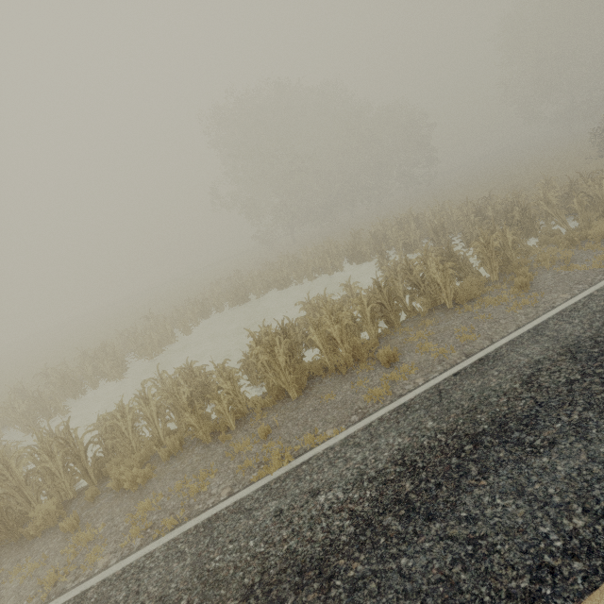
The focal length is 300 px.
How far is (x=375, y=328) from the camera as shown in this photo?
895cm

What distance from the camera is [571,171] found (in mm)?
19766

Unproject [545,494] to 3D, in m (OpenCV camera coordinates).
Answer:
(3.00, 2.37, 3.73)

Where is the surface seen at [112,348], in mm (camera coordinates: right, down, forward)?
(-10397, 2567, 16594)

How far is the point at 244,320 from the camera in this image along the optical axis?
1920cm

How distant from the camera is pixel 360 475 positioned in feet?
16.2

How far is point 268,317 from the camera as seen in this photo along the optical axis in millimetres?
17969

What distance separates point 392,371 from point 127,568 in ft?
20.8

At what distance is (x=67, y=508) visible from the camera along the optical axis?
7223mm

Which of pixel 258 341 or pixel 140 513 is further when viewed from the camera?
pixel 258 341

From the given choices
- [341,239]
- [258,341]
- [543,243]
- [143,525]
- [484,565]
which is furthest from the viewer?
[341,239]

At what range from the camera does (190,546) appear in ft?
16.1

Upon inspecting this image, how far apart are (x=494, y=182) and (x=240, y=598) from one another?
104ft

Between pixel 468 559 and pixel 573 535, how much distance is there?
113 cm

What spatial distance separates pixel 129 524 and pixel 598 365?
9250 mm

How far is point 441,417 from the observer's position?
17.9ft

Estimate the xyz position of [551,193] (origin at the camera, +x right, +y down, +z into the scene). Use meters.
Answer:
(11.28, -4.88, 13.65)

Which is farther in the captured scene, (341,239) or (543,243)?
(341,239)

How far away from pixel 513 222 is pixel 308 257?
42.7 feet

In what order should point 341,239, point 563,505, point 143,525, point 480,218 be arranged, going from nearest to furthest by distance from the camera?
point 563,505 < point 143,525 < point 480,218 < point 341,239

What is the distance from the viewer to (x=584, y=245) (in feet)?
33.1

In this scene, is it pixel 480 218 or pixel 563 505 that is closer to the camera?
pixel 563 505
